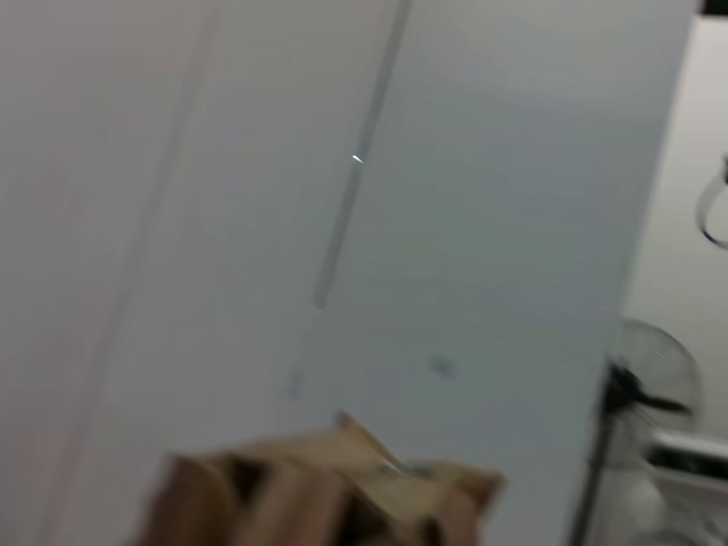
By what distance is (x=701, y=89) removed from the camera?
6.854 feet

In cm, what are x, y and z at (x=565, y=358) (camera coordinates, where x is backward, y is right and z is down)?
(-86.2, 25.9, 10.3)

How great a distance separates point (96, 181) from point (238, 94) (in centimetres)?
20.2

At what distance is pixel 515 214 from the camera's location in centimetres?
90.3

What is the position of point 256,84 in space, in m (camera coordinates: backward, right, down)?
(-0.742, -0.106, -0.204)

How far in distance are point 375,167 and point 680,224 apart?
4.926ft

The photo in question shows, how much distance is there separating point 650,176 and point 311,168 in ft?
1.38

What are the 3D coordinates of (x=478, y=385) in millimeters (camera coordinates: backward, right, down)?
(-894, 157, 141)

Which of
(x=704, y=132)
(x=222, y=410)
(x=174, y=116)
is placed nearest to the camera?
(x=174, y=116)

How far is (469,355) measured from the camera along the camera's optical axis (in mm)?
903

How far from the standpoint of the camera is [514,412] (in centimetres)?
87.4

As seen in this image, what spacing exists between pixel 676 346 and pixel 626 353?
0.14 metres

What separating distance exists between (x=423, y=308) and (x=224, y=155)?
0.35 meters

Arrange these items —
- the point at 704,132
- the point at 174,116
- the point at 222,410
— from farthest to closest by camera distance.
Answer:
1. the point at 704,132
2. the point at 222,410
3. the point at 174,116

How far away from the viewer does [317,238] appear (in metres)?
0.95

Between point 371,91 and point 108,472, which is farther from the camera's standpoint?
point 371,91

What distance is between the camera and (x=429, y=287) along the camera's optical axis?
931 millimetres

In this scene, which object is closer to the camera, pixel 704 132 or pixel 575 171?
pixel 575 171

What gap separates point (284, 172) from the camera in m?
0.83

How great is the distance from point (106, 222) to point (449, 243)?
18.69 inches

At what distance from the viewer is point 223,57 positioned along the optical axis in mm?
683

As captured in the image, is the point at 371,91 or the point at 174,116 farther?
the point at 371,91

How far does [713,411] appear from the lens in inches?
80.17
